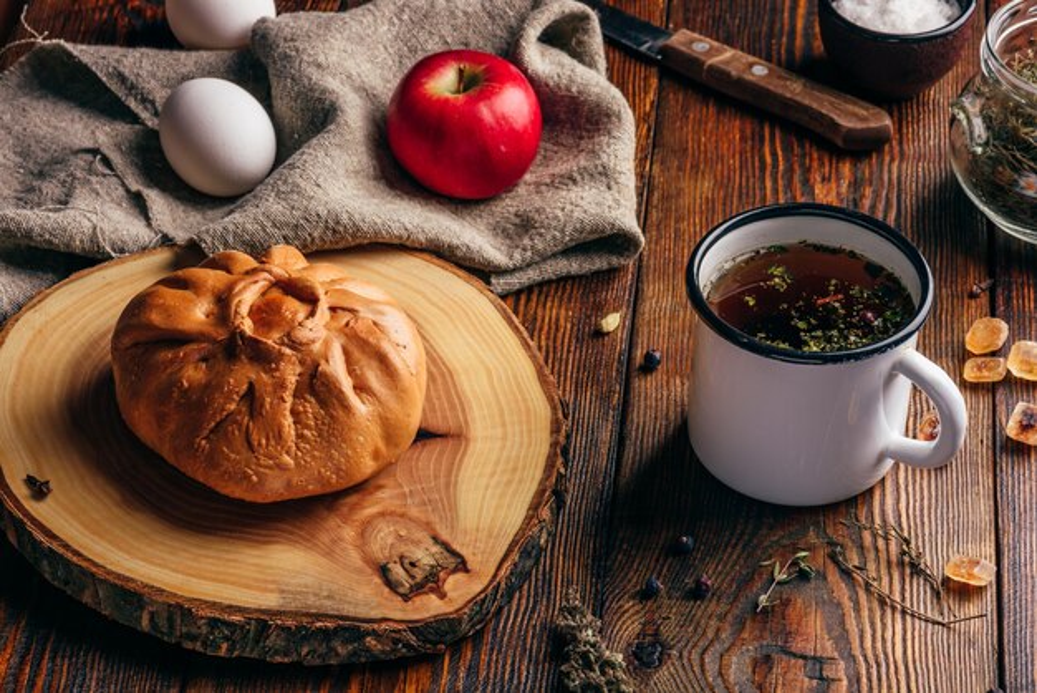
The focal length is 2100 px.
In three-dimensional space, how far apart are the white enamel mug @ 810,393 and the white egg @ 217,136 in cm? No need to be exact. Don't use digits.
twenty-eight centimetres
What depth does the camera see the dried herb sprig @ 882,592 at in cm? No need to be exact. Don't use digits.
seventy-four centimetres
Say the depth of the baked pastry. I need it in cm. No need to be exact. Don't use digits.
seventy-three centimetres
